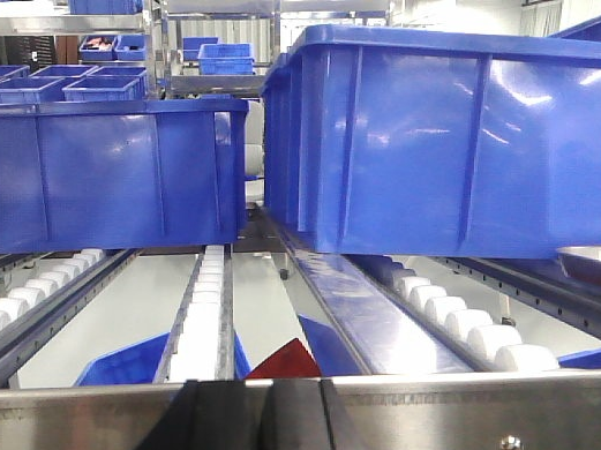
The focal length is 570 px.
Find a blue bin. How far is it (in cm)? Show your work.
Location: (62, 175)
Opposite edges: (93, 103), (97, 247)
Span in pixels = √((97 - 93)² + (247 - 103)²) = 144 px
True span ≈ 16.5 cm
Distance from the camera = focal length × true span / span in pixels = 570 × 16.5 / 144 = 65.3 cm
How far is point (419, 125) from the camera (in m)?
0.450
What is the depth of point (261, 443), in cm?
9.0
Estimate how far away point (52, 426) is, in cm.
18.4
